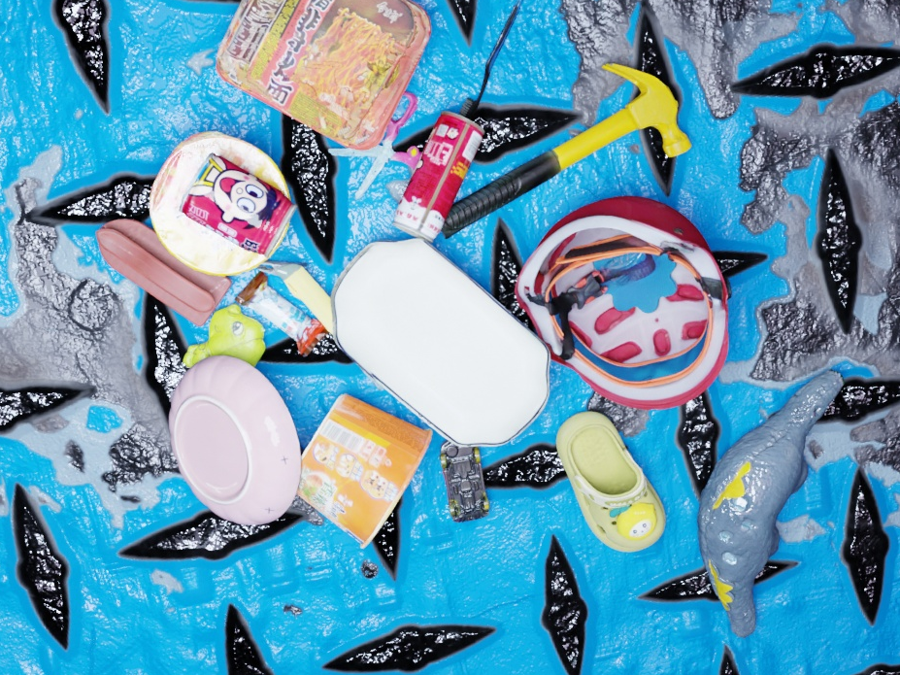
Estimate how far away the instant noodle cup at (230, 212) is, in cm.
93.5
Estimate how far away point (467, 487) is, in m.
1.04
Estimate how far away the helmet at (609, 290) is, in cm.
97.6
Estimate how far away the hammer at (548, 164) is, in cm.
99.9
